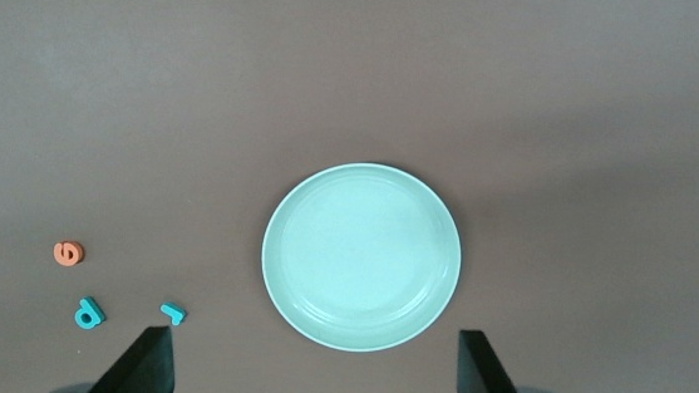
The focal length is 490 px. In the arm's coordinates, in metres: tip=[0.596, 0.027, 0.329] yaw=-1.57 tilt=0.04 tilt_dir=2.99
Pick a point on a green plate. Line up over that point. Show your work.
Green plate: pixel (360, 256)
Where the gripper would land: (339, 174)
Error right in the image ≈ 0.020 m
Error up in the image ≈ -0.090 m
Image right, in the arm's axes = (cos(yaw), sin(yaw)) = (cos(-1.57), sin(-1.57)) = (0.001, -1.000)
Image up, in the arm's axes = (-sin(yaw), cos(yaw)) = (1.000, 0.001)
Move = error right × image right + error up × image up = 0.020 × (0.001, -1.000) + (-0.090) × (1.000, 0.001) = (-0.090, -0.020) m
New position = tip + move = (0.596, 0.027) + (-0.090, -0.020) = (0.506, 0.007) m
Distance to move = √((-0.090)² + (-0.020)²) = 0.092 m
Lined up before moving (within 0.02 m)? 0.092 ≥ 0.02, so no
